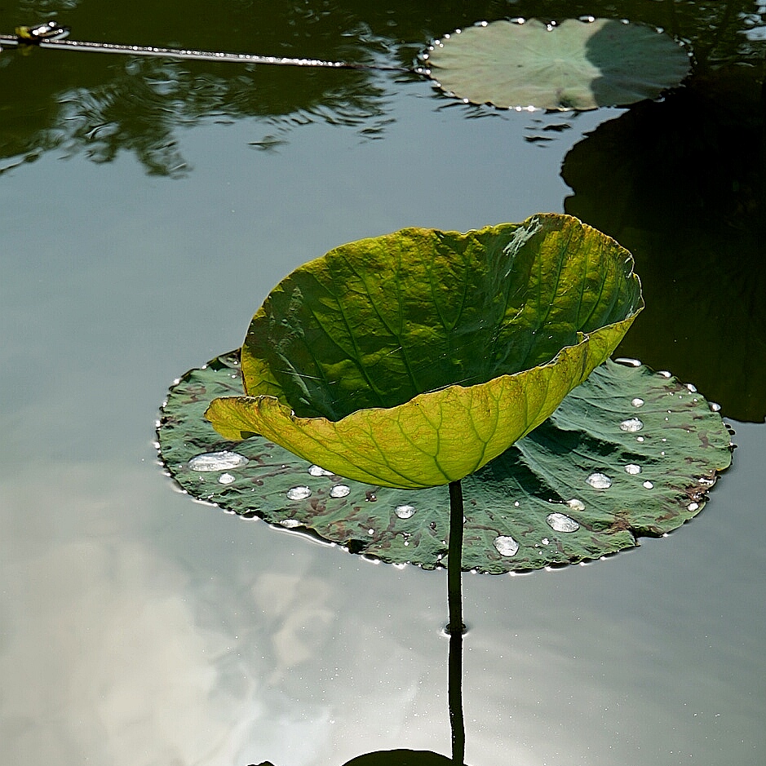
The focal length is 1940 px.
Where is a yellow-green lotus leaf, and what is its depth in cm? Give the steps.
Location: (429, 346)
Opposite edges: (211, 421), (635, 278)
Size in pixels = √((635 − 211)² + (421 − 278)²) = 447 px
Physical size ≈ 26.6 cm
Distance = focal length × physical size ÷ size in pixels = 1940 × 26.6 ÷ 447 = 115.4 cm
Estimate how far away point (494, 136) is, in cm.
182.3
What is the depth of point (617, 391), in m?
1.37
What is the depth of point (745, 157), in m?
1.78
